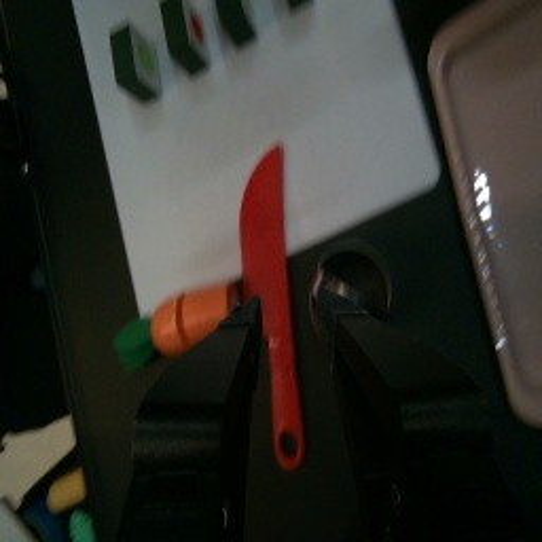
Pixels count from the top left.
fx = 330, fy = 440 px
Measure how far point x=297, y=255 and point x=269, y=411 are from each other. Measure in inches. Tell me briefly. Point x=297, y=255 and point x=269, y=411 sit about 3.9 inches from each other.
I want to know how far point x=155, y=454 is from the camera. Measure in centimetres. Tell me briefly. In camera coordinates, point x=155, y=454 has a depth of 7.0 centimetres.
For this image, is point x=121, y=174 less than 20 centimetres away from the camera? no
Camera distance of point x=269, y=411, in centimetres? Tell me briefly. In camera coordinates, point x=269, y=411 has a depth of 27.4 centimetres.
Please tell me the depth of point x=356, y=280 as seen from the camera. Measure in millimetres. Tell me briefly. The depth of point x=356, y=280 is 230 millimetres.
